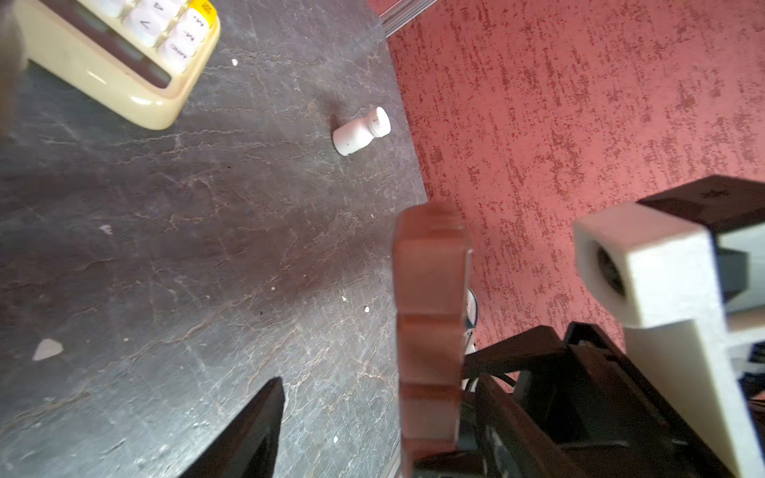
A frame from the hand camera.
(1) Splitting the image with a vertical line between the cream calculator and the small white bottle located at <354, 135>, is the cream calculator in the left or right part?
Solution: left
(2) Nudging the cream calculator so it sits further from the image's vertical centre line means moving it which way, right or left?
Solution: left
